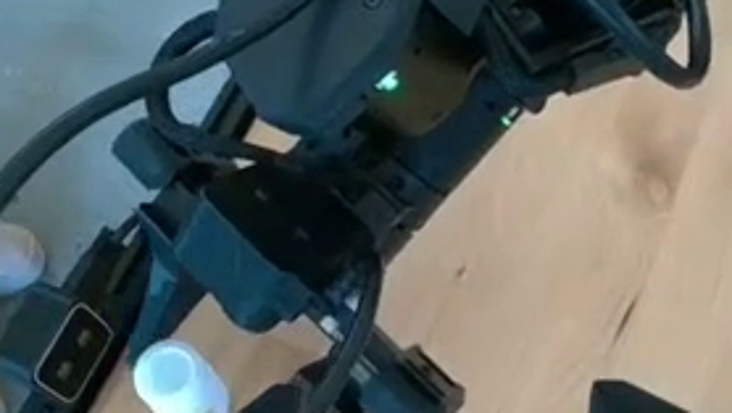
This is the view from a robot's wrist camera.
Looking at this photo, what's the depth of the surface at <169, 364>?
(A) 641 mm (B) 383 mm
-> B
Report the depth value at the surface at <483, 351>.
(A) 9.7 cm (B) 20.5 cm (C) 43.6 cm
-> C
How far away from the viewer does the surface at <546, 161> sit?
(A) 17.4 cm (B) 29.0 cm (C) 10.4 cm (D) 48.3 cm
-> D
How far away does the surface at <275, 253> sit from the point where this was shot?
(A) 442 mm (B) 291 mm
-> B
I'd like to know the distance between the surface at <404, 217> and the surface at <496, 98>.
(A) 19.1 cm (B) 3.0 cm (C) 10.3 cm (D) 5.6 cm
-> D
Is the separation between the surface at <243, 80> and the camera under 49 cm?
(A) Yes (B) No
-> A
